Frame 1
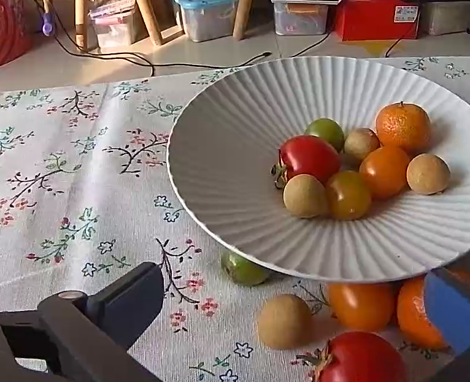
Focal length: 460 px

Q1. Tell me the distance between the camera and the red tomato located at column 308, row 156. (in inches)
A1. approx. 10.6 inches

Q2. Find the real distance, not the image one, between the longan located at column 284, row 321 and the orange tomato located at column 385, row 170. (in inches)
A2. approx. 4.5 inches

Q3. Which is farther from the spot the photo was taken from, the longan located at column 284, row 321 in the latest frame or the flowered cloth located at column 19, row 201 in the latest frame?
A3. the flowered cloth

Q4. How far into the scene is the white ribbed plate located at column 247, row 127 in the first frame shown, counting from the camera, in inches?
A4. approx. 12.3 inches

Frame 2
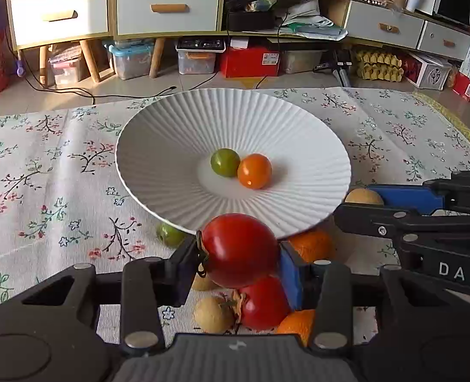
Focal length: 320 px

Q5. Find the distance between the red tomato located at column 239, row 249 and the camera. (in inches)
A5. approx. 5.3 inches

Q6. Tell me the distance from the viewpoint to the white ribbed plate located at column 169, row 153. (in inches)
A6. approx. 11.7 inches

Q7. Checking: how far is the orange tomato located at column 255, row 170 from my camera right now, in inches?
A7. approx. 11.0 inches

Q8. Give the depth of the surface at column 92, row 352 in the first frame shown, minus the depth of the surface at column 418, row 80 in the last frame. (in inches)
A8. -52.5 inches

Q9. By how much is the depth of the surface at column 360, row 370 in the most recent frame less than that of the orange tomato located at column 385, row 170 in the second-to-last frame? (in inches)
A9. 8.4 inches

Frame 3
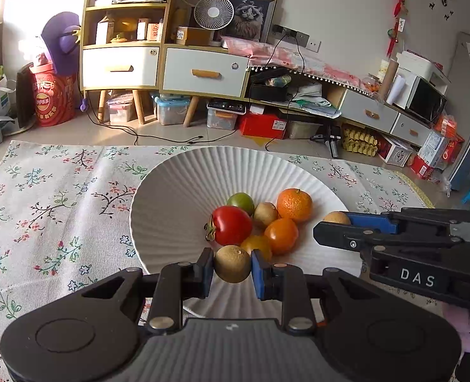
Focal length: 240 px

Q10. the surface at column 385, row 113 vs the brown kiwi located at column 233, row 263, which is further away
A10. the surface at column 385, row 113

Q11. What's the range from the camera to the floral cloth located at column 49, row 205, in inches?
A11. approx. 7.7 inches

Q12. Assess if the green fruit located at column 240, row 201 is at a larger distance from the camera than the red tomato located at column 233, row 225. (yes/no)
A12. yes

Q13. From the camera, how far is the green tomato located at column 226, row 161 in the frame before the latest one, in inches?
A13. approx. 11.4 inches

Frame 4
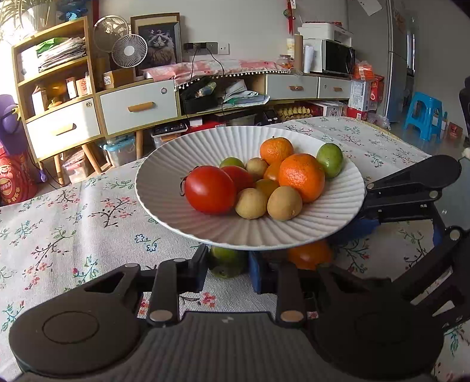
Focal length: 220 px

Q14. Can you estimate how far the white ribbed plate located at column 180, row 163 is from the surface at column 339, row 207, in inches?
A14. approx. 6.4 inches

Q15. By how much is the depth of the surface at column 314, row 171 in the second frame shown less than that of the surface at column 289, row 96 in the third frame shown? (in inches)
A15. 31.1 inches

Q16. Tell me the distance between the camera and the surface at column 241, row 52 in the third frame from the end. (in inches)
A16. approx. 45.1 inches

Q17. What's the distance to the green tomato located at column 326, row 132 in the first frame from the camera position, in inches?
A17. approx. 11.6 inches

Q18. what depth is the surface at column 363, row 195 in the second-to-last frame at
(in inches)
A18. approx. 13.1 inches

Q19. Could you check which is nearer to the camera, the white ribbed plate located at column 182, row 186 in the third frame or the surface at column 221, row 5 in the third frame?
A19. the white ribbed plate located at column 182, row 186 in the third frame

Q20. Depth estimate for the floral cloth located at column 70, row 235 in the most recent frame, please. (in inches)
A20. approx. 6.8 inches

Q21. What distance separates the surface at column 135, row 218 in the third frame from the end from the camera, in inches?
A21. approx. 10.1 inches

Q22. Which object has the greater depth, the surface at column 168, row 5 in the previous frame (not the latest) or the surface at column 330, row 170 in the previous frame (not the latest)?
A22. the surface at column 168, row 5 in the previous frame (not the latest)

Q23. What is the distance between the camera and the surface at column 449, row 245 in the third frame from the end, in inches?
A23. approx. 4.2 inches

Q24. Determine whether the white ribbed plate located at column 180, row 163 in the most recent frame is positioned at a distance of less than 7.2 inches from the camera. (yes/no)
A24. no

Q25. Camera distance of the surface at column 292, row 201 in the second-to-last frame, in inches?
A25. approx. 8.6 inches

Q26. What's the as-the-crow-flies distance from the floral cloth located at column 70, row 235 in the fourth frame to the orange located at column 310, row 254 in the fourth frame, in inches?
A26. approx. 8.5 inches

